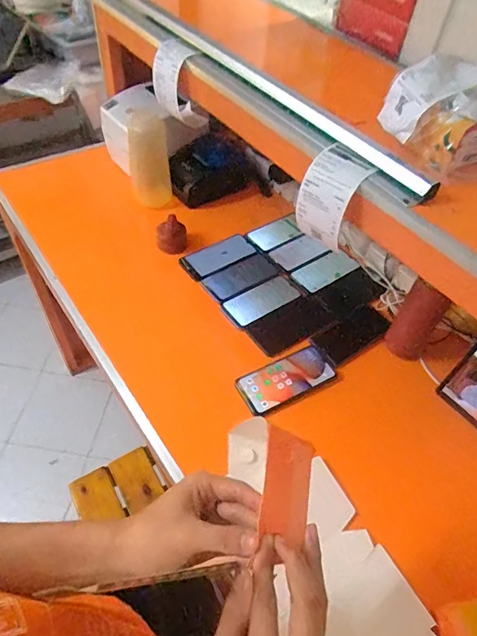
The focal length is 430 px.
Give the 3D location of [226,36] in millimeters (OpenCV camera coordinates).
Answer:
(-32, -739, 1139)

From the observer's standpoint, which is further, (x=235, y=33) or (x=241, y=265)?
(x=235, y=33)

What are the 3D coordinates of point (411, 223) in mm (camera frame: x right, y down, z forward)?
(213, -116, 536)

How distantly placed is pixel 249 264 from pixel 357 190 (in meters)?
0.388

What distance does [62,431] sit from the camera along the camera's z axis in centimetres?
147.9

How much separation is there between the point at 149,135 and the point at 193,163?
0.365 feet

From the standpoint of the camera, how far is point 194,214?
3.570ft

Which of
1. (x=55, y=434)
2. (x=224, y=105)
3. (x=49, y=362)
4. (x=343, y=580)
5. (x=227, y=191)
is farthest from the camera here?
(x=49, y=362)

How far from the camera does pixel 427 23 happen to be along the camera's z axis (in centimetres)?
72.7

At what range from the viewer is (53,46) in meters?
1.471

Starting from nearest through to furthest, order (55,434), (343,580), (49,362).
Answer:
(343,580) < (55,434) < (49,362)

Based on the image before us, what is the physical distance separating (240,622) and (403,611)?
0.361 metres

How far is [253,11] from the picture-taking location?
1084 millimetres

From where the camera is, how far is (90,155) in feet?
3.707

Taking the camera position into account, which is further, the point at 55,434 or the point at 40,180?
the point at 55,434

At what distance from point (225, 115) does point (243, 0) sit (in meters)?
0.396

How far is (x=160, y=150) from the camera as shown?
3.225 ft

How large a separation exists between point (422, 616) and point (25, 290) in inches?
69.54

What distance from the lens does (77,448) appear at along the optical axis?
1468 millimetres

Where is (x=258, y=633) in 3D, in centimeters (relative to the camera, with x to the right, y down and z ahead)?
(1.3, 20.3, 28.0)

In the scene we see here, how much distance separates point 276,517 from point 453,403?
52.0 centimetres

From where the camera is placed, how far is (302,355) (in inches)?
30.52
